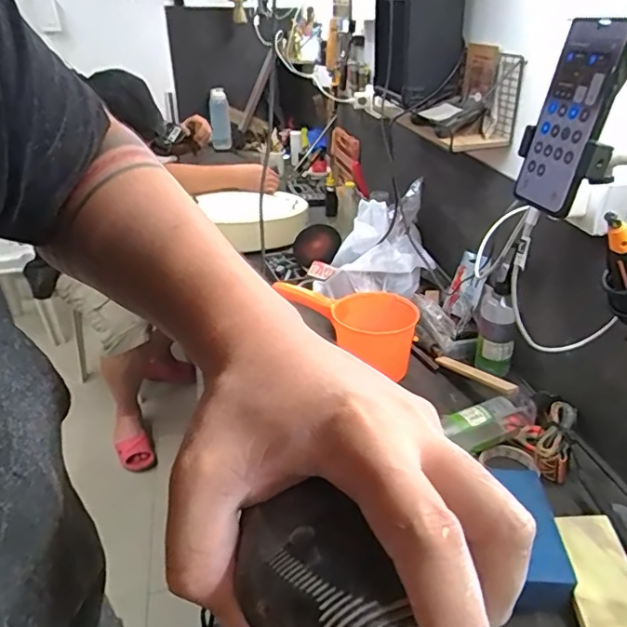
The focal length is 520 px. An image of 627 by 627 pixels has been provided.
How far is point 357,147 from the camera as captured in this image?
1739 millimetres

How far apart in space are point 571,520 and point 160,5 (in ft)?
8.615

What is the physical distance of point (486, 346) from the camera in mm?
945

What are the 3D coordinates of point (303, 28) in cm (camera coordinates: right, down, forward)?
(-3.9, -117.9, 215.7)

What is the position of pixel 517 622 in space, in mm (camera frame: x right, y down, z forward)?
(233, 352, 594)

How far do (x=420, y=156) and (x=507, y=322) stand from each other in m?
0.540

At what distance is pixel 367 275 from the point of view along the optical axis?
3.796 feet

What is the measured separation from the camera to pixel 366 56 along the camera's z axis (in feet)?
5.164

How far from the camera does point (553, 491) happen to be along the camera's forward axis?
74.3cm

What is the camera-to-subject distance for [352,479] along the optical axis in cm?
18.0

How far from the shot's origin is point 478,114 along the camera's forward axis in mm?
938

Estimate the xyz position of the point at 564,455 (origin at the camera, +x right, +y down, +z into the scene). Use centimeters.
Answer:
(35.6, 20.1, 73.4)

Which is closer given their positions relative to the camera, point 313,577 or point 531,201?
point 313,577

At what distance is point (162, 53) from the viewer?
2479 millimetres

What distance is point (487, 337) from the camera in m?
0.940

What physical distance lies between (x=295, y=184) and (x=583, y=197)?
1.409 metres

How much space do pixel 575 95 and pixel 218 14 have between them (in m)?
2.391

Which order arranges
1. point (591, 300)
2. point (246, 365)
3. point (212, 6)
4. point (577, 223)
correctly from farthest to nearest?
point (212, 6) → point (591, 300) → point (577, 223) → point (246, 365)

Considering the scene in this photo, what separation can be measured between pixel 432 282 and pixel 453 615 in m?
1.060

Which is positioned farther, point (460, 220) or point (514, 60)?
point (460, 220)

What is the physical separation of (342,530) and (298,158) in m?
2.218

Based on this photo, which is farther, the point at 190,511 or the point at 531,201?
the point at 531,201

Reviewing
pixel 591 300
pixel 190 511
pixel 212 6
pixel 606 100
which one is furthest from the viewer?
pixel 212 6
